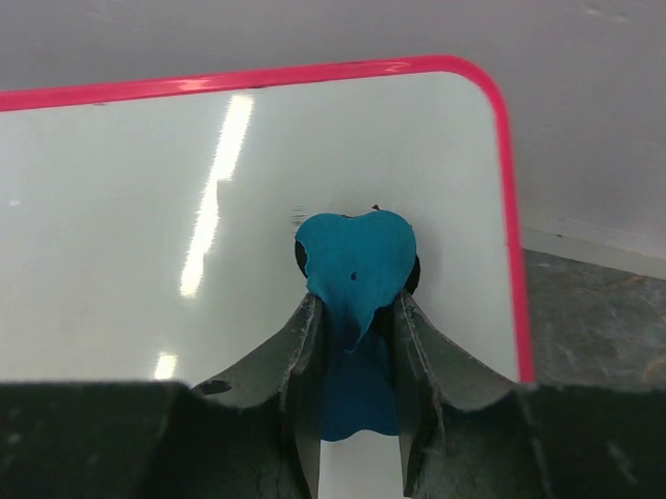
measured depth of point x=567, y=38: 21.3 centimeters
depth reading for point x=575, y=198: 31.3 centimeters
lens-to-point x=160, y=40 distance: 29.0 centimeters
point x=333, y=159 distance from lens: 14.9 centimeters
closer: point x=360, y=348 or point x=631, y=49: point x=360, y=348
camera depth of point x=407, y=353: 9.8 centimeters
